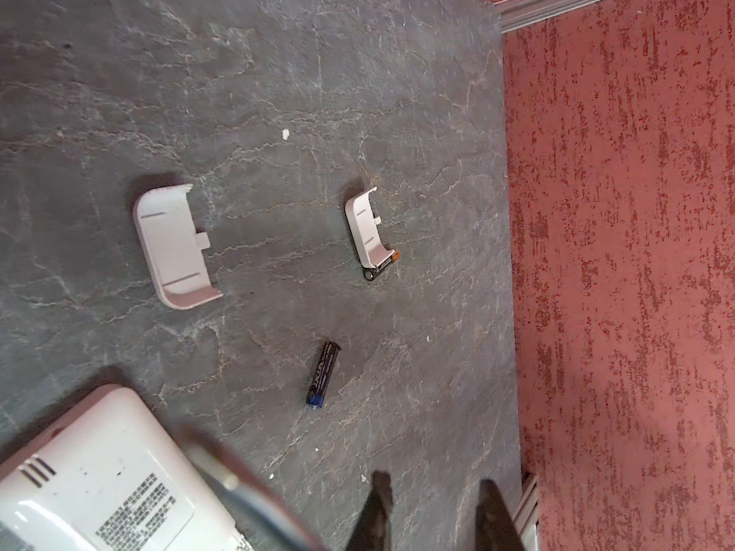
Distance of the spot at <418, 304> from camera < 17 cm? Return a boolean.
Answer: false
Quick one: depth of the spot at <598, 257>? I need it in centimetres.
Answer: 62.6 cm
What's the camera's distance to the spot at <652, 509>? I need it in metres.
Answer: 0.598 m
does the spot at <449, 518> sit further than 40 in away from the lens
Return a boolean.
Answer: false
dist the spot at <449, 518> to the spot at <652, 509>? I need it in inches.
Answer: 14.9 in
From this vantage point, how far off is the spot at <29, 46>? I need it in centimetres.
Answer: 19.1 cm
